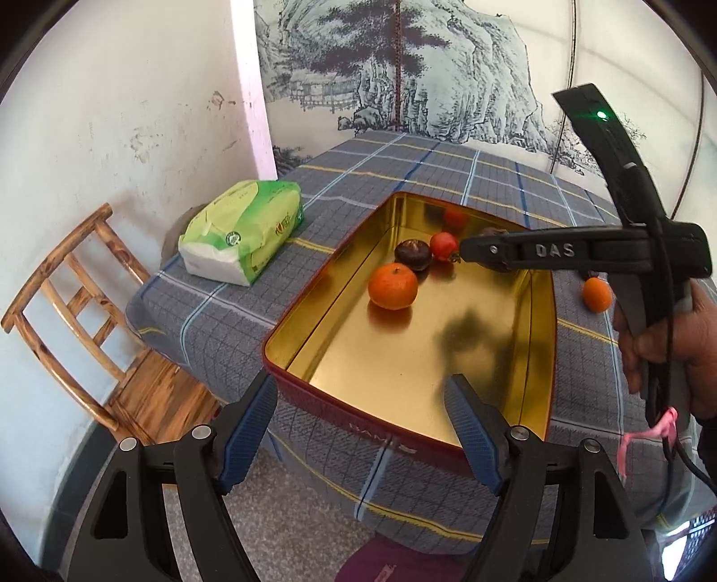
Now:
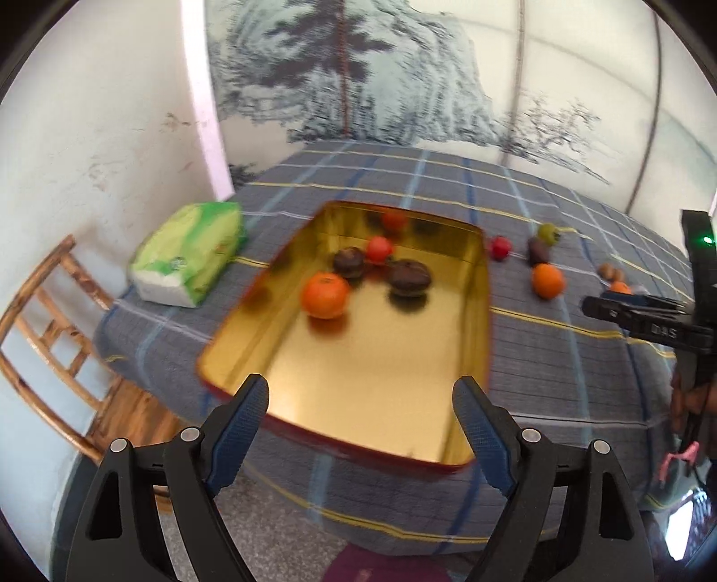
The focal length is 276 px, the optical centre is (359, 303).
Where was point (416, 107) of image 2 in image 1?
[470, 106]
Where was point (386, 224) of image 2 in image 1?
[447, 220]
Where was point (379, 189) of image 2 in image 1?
[436, 184]
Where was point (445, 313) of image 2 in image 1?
[501, 316]
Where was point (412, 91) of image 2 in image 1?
[465, 89]
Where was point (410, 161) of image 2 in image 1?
[464, 160]
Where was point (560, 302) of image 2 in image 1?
[605, 316]
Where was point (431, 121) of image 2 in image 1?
[483, 122]
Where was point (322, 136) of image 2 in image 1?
[373, 126]
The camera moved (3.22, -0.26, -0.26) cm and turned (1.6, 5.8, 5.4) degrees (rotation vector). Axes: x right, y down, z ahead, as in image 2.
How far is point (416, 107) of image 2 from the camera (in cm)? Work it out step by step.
Same point in image 1: (470, 106)
Lens distortion: too large to triangulate
Depth ≈ 62.9 cm
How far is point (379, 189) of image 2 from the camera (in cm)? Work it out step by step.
Same point in image 1: (436, 184)
Lens distortion: too large to triangulate
Depth ≈ 43.4 cm
